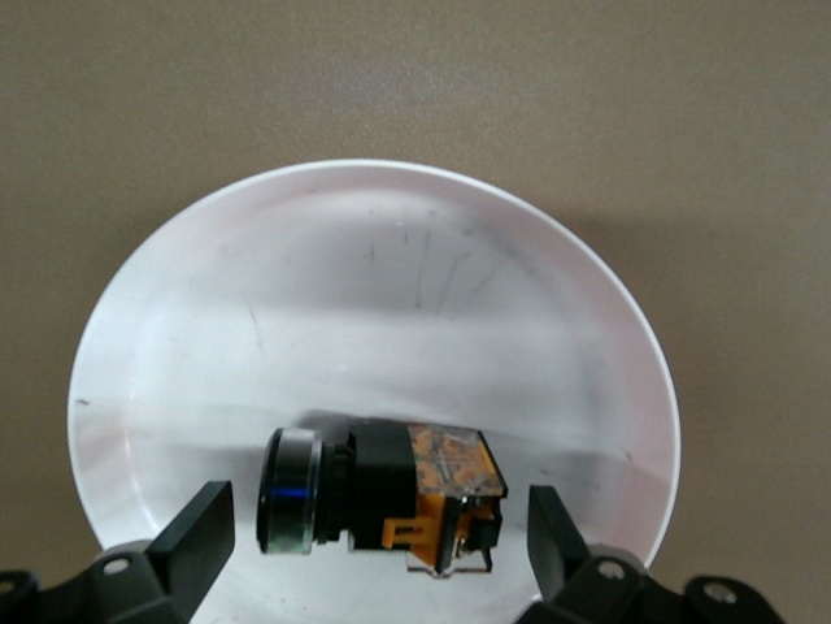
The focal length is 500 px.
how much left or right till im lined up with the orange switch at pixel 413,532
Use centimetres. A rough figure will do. 1 centimetre to the right
